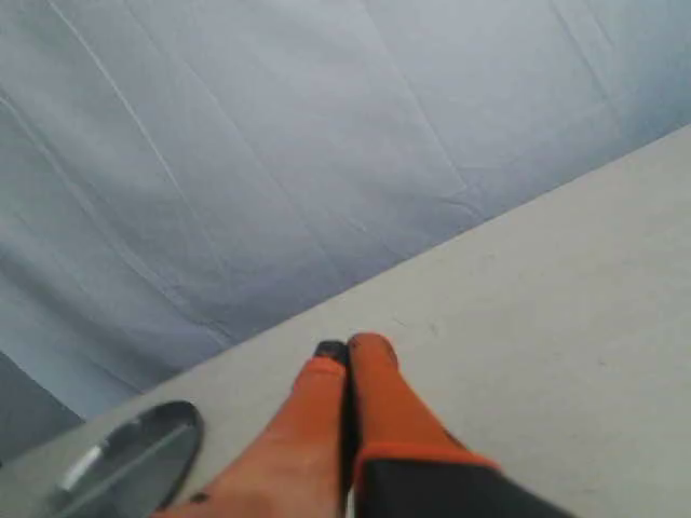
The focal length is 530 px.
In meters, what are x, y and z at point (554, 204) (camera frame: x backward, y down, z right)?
(-0.662, -0.040, 0.260)

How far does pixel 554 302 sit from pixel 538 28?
0.418m

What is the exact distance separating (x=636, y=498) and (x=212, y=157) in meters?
0.712

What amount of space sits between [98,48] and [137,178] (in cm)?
20.2

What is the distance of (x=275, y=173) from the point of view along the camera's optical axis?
848 mm

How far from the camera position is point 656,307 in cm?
42.0

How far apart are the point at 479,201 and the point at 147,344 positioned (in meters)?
0.677

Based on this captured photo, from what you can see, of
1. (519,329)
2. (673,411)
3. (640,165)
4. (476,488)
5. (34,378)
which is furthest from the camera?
(34,378)

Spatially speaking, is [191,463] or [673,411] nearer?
[673,411]

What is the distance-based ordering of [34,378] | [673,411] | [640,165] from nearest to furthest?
[673,411]
[640,165]
[34,378]

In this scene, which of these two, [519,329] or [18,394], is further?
[18,394]

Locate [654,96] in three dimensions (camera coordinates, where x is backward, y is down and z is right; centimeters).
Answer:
(-74.2, -19.4, 42.9)

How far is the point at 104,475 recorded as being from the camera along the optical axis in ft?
2.227

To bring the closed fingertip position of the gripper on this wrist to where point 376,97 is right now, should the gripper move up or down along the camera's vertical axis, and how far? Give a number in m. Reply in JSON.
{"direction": "up", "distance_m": 0.238}

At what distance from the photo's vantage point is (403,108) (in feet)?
2.578

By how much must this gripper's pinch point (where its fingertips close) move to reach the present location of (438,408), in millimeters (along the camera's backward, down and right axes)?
(-331, 111, 78)

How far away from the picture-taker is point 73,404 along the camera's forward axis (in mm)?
1116

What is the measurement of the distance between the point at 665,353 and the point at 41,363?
1.089 meters

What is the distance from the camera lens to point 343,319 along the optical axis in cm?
68.8

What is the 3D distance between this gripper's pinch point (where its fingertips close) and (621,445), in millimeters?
291

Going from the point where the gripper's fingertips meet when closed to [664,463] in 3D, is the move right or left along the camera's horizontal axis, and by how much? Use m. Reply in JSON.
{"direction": "right", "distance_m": 0.184}

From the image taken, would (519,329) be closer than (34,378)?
Yes

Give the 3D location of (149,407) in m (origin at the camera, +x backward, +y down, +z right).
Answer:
(-0.805, 0.256, -0.292)

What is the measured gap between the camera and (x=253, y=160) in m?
0.841

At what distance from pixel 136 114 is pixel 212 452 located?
1.684 feet

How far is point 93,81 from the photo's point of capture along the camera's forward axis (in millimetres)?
799

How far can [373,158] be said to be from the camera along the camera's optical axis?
2.701 ft
